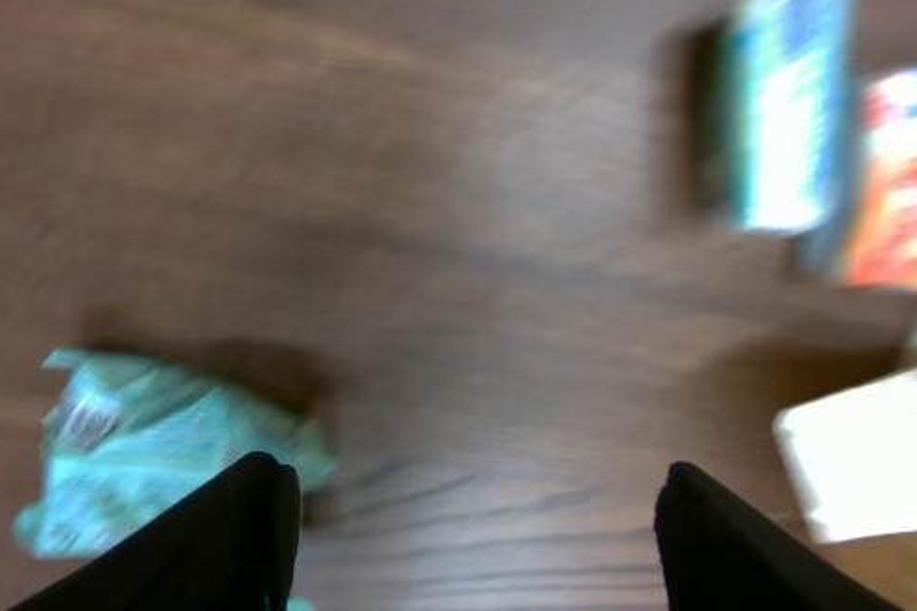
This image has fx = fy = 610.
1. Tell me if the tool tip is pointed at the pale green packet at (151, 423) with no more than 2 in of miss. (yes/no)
no
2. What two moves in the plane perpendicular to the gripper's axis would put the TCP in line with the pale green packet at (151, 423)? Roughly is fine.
left 12 cm, then down 8 cm
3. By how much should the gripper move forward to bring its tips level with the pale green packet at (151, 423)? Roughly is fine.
11 cm
